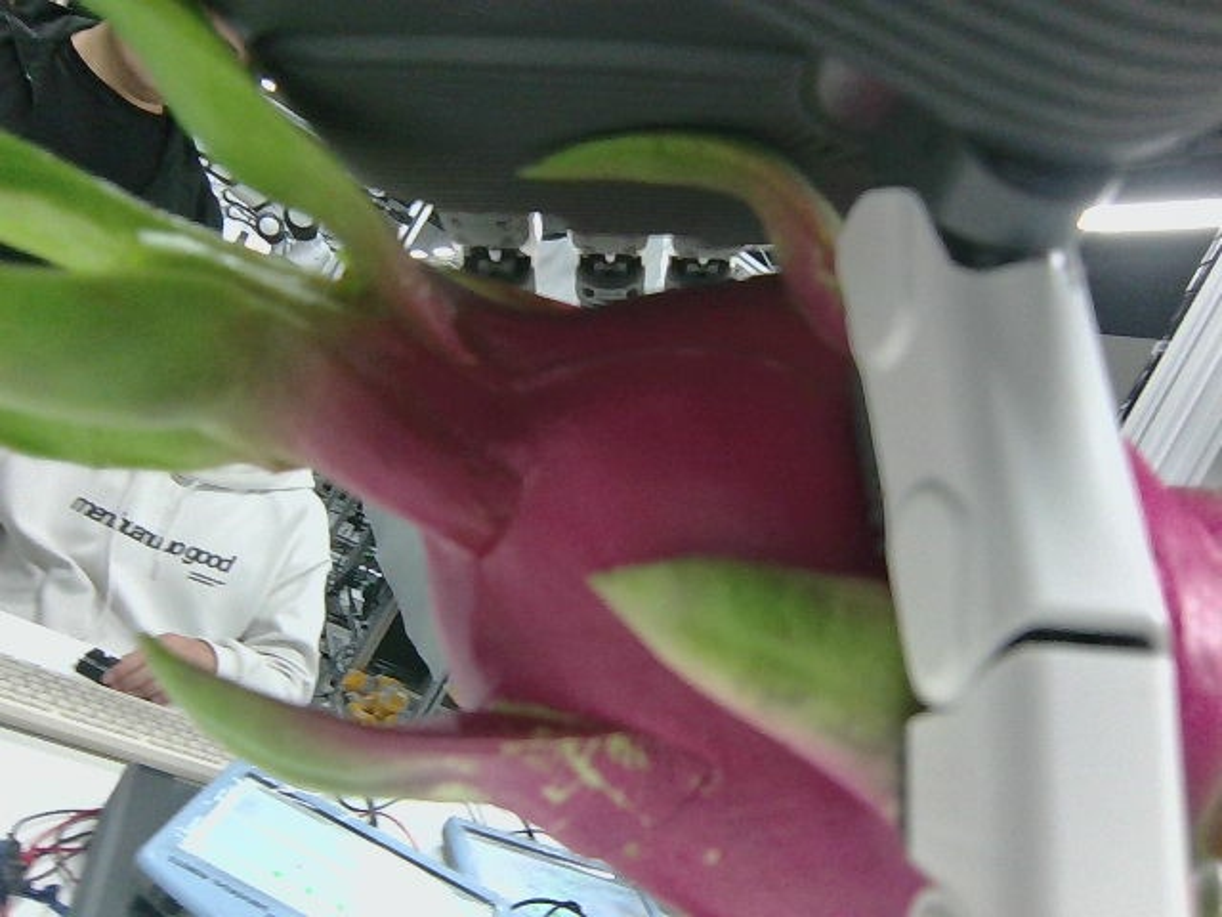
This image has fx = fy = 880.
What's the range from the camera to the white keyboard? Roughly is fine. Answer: 88 cm
